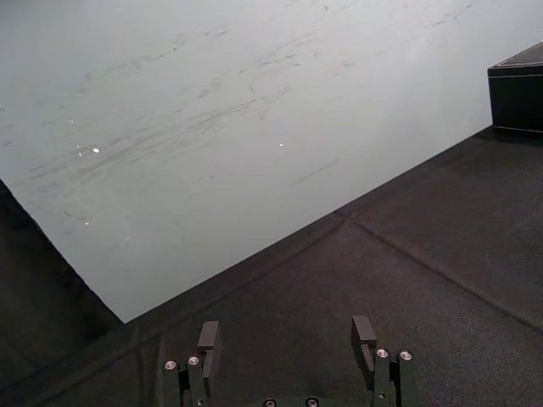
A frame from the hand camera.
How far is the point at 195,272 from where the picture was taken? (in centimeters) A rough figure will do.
68cm
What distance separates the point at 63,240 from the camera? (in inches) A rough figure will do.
25in
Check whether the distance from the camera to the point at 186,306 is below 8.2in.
no
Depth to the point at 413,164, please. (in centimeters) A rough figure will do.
75cm
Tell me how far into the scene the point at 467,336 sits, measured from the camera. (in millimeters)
275mm
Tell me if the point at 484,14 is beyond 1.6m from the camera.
no
